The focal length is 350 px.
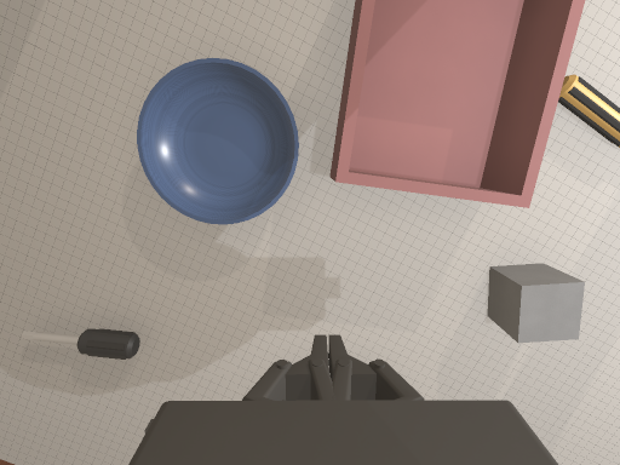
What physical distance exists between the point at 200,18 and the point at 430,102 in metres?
0.189

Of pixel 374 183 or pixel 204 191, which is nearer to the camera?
pixel 374 183

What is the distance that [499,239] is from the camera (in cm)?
30.3

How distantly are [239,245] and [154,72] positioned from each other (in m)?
0.152

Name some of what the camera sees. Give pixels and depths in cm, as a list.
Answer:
- bin (452, 96): 27.5 cm
- bowl (217, 141): 28.0 cm
- cube (535, 302): 26.5 cm
- screwdriver (95, 342): 29.8 cm

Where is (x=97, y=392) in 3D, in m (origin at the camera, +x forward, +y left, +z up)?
(0.333, 0.203, -0.153)

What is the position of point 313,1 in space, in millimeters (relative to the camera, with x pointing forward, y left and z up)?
(263, -2, 174)

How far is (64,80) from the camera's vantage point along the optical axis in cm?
27.3

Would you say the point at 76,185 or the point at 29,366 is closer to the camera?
the point at 76,185

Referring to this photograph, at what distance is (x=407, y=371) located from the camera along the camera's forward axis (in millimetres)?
330

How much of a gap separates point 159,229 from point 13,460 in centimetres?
28.9

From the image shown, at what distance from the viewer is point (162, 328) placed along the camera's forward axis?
0.319 meters

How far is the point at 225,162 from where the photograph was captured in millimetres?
284

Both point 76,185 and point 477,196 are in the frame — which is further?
point 76,185

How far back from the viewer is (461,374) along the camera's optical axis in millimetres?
331

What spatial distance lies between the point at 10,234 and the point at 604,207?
20.08 inches

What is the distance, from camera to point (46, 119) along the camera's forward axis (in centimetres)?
27.9

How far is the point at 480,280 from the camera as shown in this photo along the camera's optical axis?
31.1 cm
